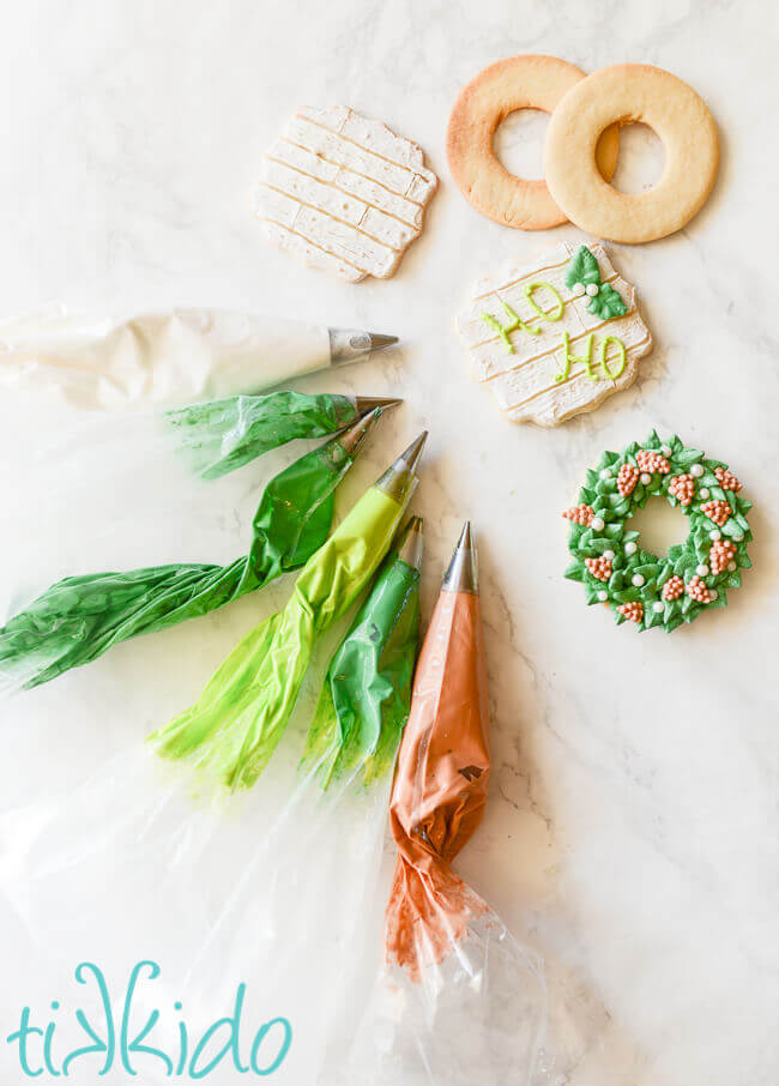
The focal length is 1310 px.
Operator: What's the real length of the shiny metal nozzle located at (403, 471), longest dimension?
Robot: 34 mm.
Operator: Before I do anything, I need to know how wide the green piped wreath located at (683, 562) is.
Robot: 87 mm.
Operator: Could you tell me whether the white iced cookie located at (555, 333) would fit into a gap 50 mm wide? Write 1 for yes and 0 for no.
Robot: 0
